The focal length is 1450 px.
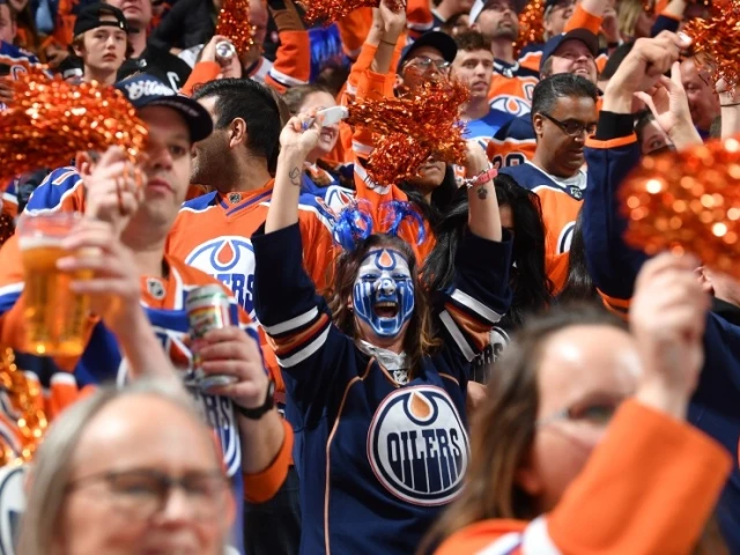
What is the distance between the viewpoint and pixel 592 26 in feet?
26.0

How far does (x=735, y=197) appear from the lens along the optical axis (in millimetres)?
2229

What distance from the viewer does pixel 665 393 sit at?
195 cm

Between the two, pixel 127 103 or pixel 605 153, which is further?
pixel 605 153

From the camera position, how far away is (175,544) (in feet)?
6.47

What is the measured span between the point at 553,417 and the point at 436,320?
2.38m

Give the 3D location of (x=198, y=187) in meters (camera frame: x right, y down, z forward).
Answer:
(-0.72, -0.38, 6.10)

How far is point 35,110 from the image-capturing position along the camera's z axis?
9.56ft

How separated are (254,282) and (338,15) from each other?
2.28m

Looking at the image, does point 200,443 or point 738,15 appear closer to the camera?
point 200,443

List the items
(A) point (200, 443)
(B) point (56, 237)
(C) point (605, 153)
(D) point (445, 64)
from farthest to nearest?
(D) point (445, 64)
(C) point (605, 153)
(B) point (56, 237)
(A) point (200, 443)

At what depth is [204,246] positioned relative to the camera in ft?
16.1

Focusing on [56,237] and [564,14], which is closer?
[56,237]

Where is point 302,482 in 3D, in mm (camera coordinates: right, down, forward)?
(-199, 604, 4258)

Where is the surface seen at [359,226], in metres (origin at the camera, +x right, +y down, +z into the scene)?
(-0.04, -0.17, 4.77)

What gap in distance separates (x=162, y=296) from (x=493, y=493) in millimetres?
1068

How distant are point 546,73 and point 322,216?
115 inches

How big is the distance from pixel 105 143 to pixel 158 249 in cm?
35

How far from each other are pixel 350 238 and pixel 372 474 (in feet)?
2.86

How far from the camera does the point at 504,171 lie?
6.14 meters

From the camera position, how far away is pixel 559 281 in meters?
5.36

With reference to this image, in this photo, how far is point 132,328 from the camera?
260cm

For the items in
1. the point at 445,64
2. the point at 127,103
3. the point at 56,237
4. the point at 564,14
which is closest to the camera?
the point at 56,237
